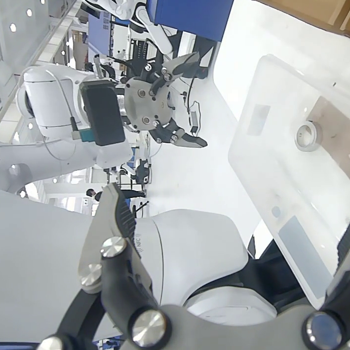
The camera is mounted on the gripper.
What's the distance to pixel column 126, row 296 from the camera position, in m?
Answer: 0.077
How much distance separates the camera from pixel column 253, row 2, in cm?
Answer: 50.8
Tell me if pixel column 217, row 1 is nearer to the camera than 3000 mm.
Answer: yes
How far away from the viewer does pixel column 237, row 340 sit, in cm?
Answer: 5.7
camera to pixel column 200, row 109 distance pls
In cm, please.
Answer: 240.6
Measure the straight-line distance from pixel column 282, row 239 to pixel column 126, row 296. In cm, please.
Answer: 28.1
